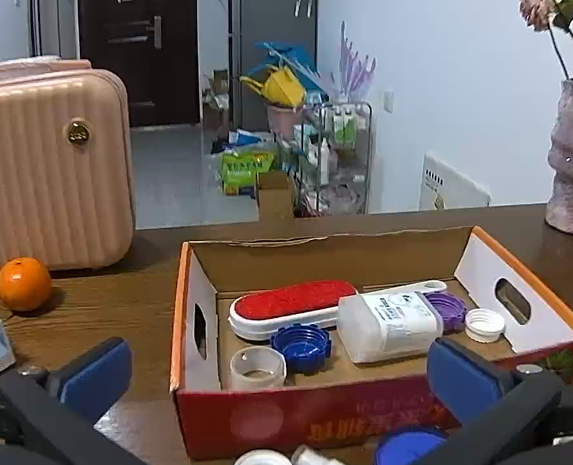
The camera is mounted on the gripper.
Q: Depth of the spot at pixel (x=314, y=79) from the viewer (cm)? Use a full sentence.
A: The range from the camera to the spot at pixel (x=314, y=79) is 238.3 cm.
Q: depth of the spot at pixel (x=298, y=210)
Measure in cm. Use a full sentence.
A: The range from the camera to the spot at pixel (x=298, y=210) is 249.3 cm.
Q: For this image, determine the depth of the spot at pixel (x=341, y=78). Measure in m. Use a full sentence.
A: From the viewpoint of this photo, the spot at pixel (x=341, y=78) is 2.526 m away.
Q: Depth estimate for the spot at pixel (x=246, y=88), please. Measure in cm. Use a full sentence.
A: Along the camera's viewing axis, the spot at pixel (x=246, y=88) is 297.9 cm out.
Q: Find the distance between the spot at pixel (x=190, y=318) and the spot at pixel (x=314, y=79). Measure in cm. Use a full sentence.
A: The actual distance between the spot at pixel (x=190, y=318) and the spot at pixel (x=314, y=79) is close to 218.9 cm.
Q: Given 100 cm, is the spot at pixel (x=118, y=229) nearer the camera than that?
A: yes
